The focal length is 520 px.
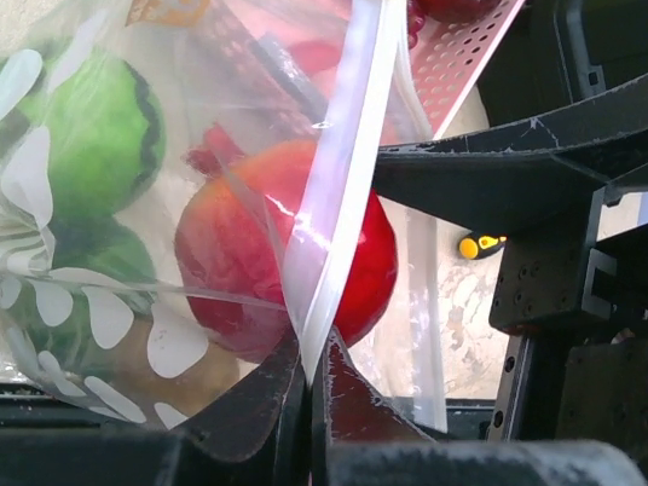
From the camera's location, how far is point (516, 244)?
196mm

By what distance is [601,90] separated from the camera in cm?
43.3

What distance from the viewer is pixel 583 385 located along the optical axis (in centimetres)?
14.0

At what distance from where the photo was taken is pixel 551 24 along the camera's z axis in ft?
1.398

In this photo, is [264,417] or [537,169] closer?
[264,417]

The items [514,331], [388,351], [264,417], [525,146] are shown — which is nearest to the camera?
[264,417]

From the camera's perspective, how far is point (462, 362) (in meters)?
0.559

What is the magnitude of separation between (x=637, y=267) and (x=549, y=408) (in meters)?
0.055

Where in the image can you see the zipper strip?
(356, 156)

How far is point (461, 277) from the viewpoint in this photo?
0.546 meters

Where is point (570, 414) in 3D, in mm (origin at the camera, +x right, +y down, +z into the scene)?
(68, 47, 141)

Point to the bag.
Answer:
(65,253)

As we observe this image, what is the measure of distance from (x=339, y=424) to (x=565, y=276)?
0.117 meters

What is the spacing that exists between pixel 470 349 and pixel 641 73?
31.4 centimetres

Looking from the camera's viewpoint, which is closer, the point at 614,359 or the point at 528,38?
the point at 614,359

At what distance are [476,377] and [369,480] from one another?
0.586 m

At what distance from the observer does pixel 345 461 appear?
0.032 meters

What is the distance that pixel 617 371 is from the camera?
13.0 cm

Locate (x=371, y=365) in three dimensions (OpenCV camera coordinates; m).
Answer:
(0.044, 0.113, 0.479)
